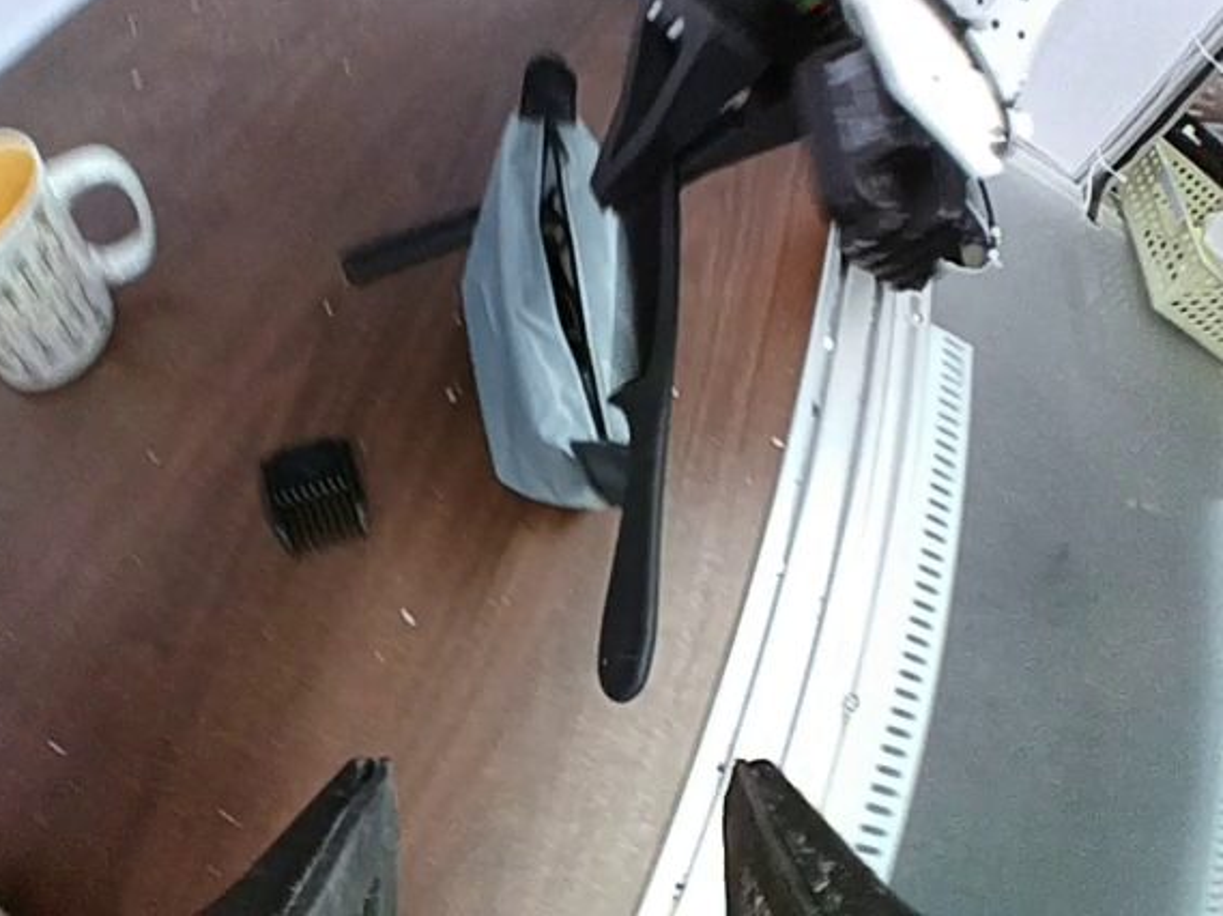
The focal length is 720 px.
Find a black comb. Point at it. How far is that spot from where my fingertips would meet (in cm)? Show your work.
Where the fingertips would meet: pixel (562, 796), depth ≈ 9.3 cm
Black comb: pixel (312, 484), depth ≈ 34.5 cm
Ahead = object depth - fingertip depth = 34.5 - 9.3 = 25.2 cm
Right of the fingertips ≈ -12.1 cm
Down from the fingertips ≈ -2.2 cm
Distance = √(ahead² + right² + down²) = √(25.2² + (-12.1)² + (-2.2)²) = 28.0 cm
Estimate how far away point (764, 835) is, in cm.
7.8
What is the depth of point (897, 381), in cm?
44.6
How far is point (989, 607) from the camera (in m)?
0.383
